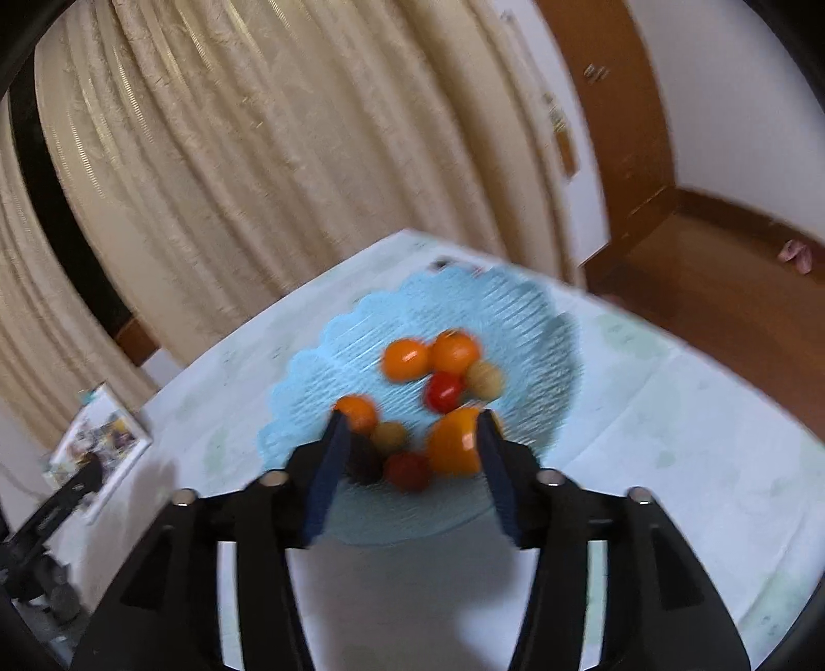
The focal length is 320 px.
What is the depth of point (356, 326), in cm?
27.2
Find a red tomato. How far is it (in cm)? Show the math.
Position in the image: (445, 387)
Endpoints: (438, 412), (448, 372)
Size in the image = sqrt((448 - 438)^2 + (412 - 372)^2) = 41 px
Actual size: about 2.6 cm
Distance from the camera = focal length * actual size / size in the image = 320 * 2.6 / 41 = 20.3 cm
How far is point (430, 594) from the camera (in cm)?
12.5
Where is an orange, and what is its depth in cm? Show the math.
Position in the image: (405, 360)
Endpoints: (381, 361), (430, 358)
Size in the image = sqrt((430 - 381)^2 + (361 - 358)^2) = 49 px
Actual size: about 3.8 cm
Distance from the camera = focal length * actual size / size in the image = 320 * 3.8 / 49 = 24.8 cm
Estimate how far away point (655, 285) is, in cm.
110.5
